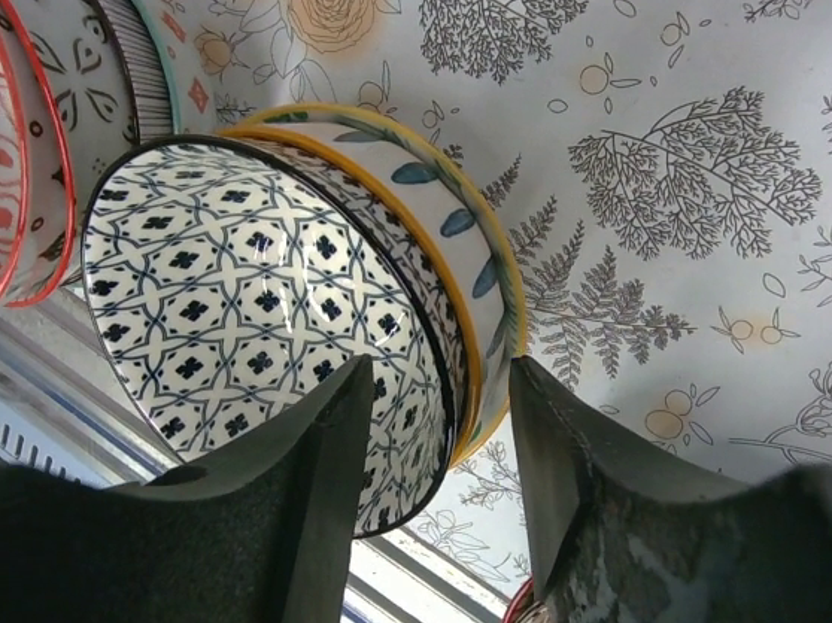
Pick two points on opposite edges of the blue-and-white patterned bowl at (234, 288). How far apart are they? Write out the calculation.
Actual span ~ 10.9 cm
Edges: (104, 182), (430, 496)
Span in pixels = sqrt((430 - 104)**2 + (496 - 182)**2) = 453 px
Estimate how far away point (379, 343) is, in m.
0.192
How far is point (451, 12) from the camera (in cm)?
19.7
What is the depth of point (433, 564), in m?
0.260
